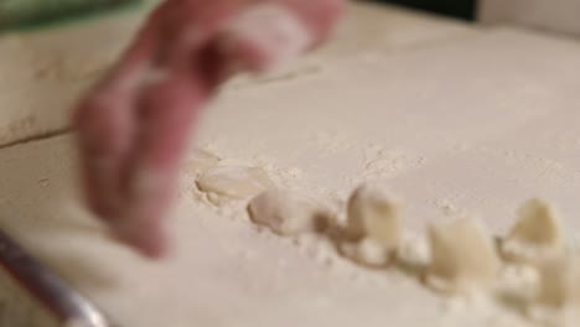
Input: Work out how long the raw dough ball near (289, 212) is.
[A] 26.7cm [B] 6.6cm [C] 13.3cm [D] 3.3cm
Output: D
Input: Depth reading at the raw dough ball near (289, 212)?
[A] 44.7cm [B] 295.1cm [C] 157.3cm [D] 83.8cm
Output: A
